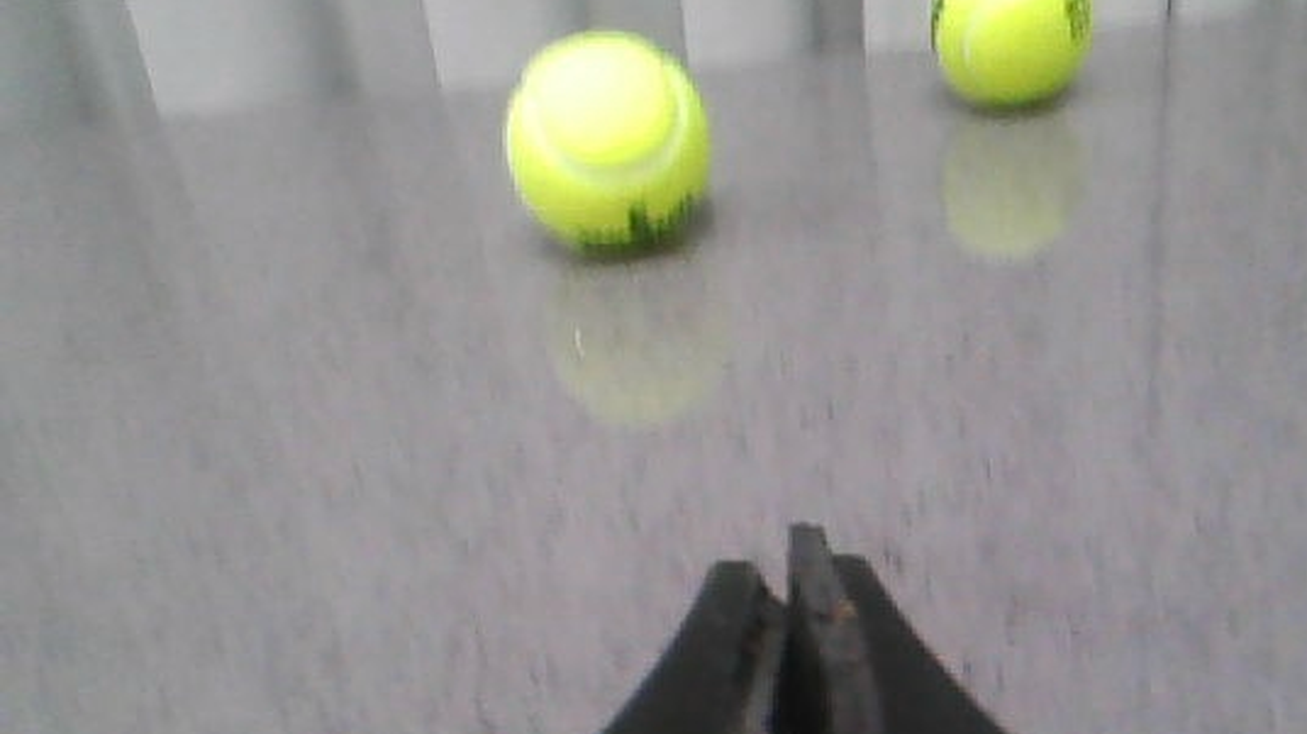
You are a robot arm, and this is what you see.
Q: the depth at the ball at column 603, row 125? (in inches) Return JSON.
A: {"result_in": 14.9}
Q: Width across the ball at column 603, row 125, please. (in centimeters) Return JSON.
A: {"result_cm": 6.6}
